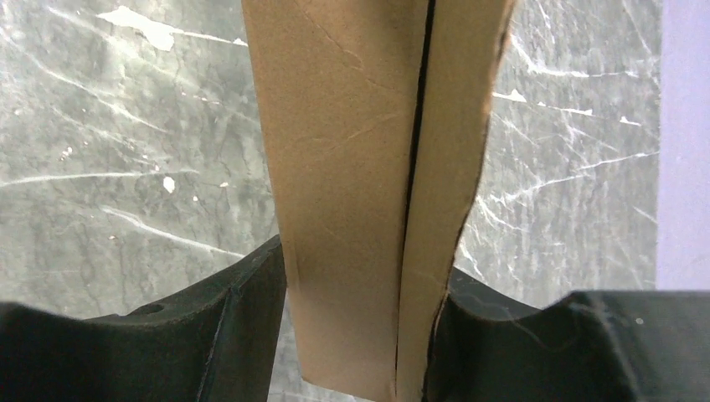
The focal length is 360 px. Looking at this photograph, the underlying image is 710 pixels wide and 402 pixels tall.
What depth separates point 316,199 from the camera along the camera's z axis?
105mm

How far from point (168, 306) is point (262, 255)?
43mm

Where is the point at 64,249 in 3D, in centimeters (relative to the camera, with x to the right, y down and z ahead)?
(-14.5, 2.5, 17.6)

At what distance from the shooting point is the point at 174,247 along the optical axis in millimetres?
199

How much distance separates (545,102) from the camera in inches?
13.99

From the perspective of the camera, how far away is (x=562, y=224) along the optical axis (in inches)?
14.68

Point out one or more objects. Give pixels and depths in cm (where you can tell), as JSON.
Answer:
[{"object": "dark slit", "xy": [412, 167]}, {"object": "paper box", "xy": [351, 193], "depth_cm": 10.0}]

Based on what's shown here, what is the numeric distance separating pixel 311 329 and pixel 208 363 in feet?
0.23

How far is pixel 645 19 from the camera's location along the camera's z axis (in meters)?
0.45

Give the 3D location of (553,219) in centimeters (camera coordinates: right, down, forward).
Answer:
(19.5, 2.0, 36.6)

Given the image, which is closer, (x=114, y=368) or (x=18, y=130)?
(x=114, y=368)

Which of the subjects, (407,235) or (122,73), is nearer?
(407,235)

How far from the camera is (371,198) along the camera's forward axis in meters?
0.10

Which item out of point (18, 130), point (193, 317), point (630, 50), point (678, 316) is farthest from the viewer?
point (630, 50)

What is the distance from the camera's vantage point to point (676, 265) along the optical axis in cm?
46.2

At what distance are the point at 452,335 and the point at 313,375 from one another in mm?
101

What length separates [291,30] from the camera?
81 mm

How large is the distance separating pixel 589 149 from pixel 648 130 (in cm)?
13.9
